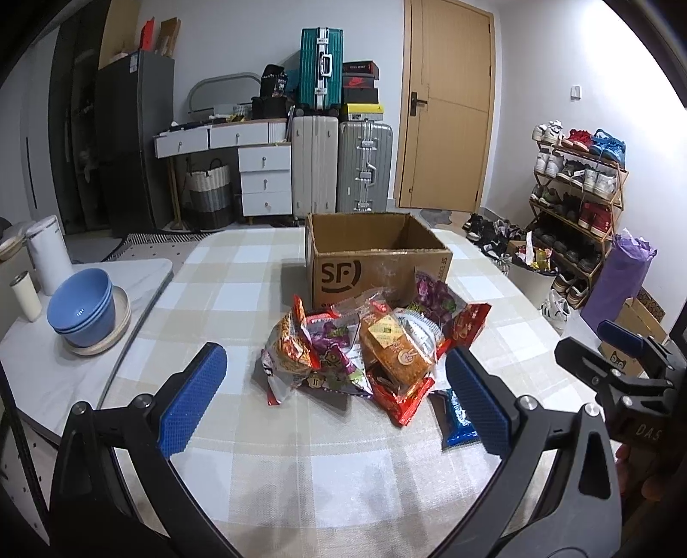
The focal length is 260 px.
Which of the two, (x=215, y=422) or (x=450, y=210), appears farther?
(x=450, y=210)

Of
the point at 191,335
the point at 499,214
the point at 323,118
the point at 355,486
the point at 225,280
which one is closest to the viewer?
the point at 355,486

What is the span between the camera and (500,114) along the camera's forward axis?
2.143 m

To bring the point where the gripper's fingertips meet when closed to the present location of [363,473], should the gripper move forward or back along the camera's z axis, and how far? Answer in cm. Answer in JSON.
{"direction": "forward", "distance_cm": 8.6}

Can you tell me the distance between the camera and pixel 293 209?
79.05 inches

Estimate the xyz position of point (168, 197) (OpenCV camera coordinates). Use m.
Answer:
(-1.555, -0.685, 1.983)

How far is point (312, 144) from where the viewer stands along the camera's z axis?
1.736 m

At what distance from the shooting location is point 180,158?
1755 millimetres

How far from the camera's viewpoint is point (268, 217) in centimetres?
209.7

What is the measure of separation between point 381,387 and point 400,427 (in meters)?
0.056

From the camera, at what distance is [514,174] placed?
217.0 centimetres

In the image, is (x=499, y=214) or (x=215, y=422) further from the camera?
(x=499, y=214)

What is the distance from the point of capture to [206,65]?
5.404 feet

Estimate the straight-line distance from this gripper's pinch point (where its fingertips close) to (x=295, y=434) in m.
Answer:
0.201

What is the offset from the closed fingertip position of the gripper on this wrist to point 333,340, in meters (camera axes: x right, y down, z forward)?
(-0.006, 0.042, 0.161)

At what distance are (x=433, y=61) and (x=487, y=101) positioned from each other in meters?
0.692

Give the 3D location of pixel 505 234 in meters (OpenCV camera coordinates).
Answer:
(1.528, -0.351, 2.052)

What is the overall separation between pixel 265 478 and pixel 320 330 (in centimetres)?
18.5

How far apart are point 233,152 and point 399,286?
1963 mm

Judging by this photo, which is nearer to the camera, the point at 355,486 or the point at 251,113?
the point at 355,486

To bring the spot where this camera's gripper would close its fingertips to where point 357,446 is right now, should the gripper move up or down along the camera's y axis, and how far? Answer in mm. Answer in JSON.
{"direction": "down", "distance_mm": 158}

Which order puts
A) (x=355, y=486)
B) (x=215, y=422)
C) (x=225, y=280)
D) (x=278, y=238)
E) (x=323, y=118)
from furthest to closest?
(x=323, y=118)
(x=278, y=238)
(x=225, y=280)
(x=215, y=422)
(x=355, y=486)

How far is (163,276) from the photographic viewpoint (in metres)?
0.698

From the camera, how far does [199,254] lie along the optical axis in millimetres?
610

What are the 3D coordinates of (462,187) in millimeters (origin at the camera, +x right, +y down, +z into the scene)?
(1289, -884, 2441)

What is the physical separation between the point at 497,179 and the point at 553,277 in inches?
75.33

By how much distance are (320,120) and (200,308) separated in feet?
5.461
